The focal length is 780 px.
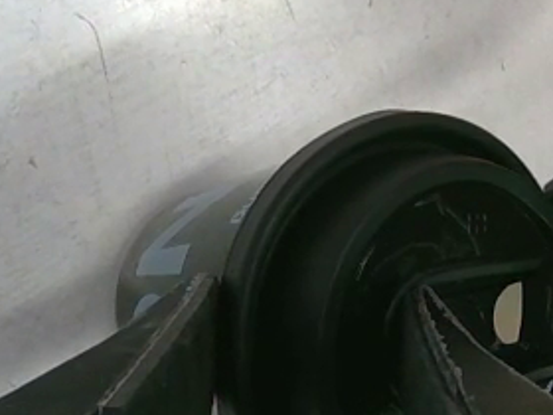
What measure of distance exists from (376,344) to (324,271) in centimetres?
1.7

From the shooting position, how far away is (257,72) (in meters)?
0.250

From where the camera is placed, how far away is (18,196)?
21.0 centimetres

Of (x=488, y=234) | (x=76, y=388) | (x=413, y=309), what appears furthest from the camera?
(x=488, y=234)

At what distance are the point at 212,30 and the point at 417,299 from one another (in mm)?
139

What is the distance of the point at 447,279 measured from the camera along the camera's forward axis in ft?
0.471

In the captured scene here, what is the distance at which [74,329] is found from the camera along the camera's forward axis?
21.8cm

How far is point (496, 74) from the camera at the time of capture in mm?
312

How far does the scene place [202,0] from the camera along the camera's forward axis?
240 mm

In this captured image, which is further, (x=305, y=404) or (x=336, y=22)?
(x=336, y=22)

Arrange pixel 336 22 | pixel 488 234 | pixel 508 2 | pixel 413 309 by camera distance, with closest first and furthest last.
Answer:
pixel 413 309
pixel 488 234
pixel 336 22
pixel 508 2

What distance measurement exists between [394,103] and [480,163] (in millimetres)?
139

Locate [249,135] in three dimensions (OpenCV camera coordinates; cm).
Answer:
(-0.8, -2.3, 24.9)

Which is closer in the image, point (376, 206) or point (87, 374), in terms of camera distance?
point (87, 374)

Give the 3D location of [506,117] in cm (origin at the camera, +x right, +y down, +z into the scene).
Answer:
(9.5, -3.7, 31.5)

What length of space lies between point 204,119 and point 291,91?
3.4cm

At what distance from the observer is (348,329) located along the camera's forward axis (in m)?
0.133

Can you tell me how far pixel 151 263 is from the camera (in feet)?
0.667

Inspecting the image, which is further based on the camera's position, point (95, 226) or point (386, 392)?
point (95, 226)

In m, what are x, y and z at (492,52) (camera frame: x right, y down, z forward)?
(0.088, -0.063, 0.311)

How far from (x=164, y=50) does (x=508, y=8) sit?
158 mm

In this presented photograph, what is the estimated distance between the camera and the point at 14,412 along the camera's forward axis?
8.6 centimetres

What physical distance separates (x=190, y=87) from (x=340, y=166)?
0.103 metres
